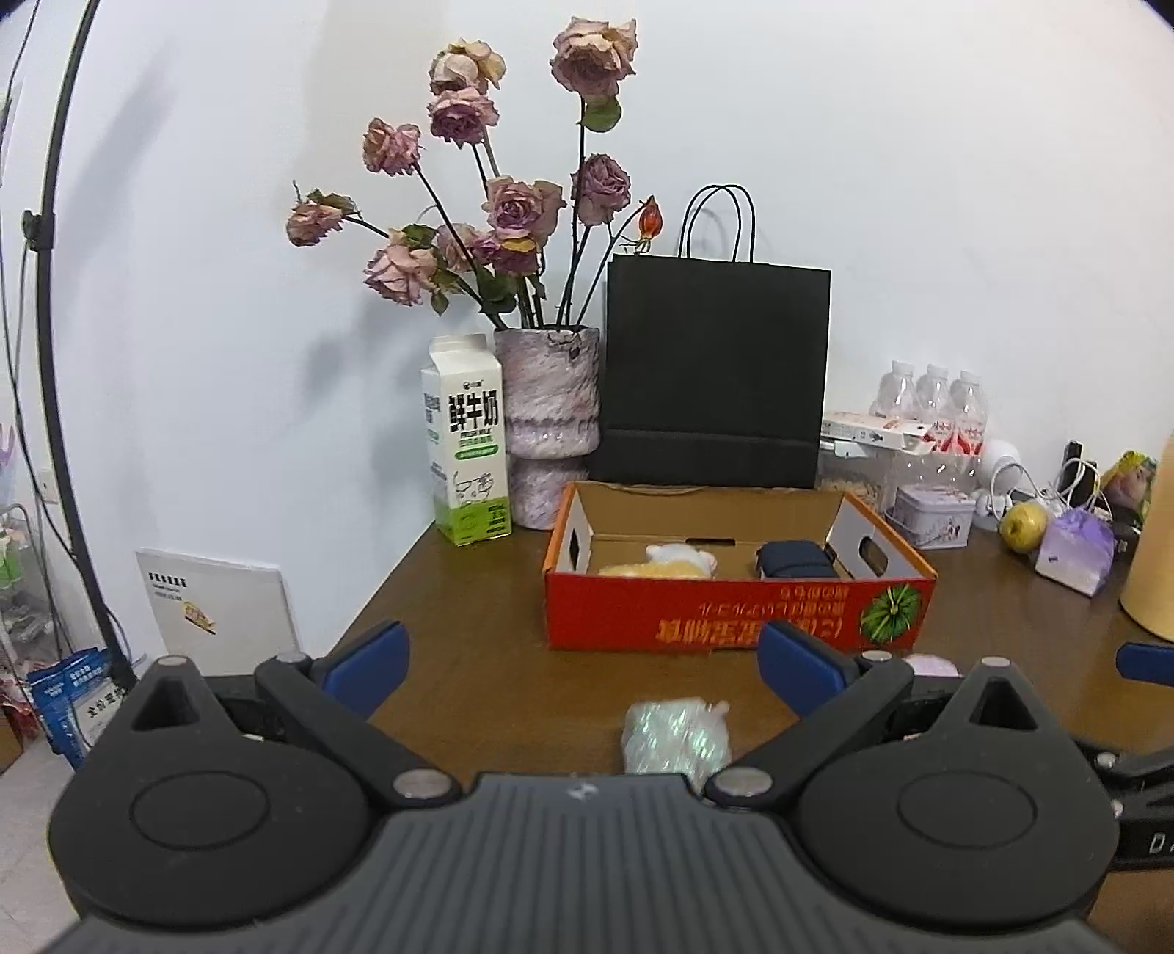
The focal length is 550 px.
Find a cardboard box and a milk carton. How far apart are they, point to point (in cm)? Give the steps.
Cardboard box: at (605, 525), depth: about 62.7 cm
Milk carton: at (462, 382), depth: about 56.4 cm
Difference across the image: about 21.7 cm
Depth difference = 62.7 - 56.4 = 6.3 cm
Straight-line distance = sqrt(difference across the image^2 + depth difference^2) = sqrt(21.7^2 + 6.3^2) = 22.6 cm
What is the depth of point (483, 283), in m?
0.569
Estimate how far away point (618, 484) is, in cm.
63.5
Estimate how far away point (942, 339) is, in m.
0.650
